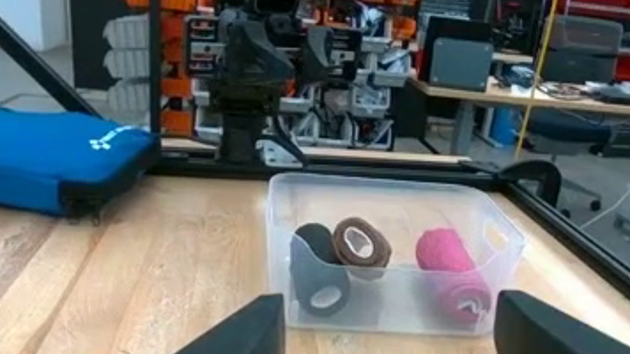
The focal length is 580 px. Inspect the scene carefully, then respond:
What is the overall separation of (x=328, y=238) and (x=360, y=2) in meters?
1.915

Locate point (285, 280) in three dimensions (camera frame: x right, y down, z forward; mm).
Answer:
(-21, 78, 424)

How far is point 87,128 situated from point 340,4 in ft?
5.732

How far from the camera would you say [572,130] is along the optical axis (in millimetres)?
3041

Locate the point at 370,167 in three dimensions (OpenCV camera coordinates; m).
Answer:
(0.079, -0.013, 0.807)

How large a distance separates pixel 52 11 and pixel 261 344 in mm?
5870

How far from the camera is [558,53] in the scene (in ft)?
10.833

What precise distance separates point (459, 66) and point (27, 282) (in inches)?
81.35

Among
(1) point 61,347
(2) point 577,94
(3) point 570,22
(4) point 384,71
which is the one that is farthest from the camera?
(3) point 570,22

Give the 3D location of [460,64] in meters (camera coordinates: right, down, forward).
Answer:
(0.581, -0.443, 2.282)

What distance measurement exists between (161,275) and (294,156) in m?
0.332

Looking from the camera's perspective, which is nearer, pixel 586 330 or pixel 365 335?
pixel 586 330

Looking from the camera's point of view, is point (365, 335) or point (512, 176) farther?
point (512, 176)

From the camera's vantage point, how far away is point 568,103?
2336mm

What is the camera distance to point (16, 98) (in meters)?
4.003

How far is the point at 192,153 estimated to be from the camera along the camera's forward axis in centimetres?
77.2

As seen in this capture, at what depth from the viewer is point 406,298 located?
0.413m

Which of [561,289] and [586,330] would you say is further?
[561,289]

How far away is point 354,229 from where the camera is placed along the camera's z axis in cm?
41.5

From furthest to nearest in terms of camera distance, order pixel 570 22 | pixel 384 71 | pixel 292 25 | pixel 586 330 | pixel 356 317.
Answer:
pixel 570 22 > pixel 384 71 > pixel 292 25 > pixel 356 317 > pixel 586 330

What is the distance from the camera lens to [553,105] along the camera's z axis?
2.310m

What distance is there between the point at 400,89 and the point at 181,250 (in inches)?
77.26

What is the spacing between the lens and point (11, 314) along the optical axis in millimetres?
405
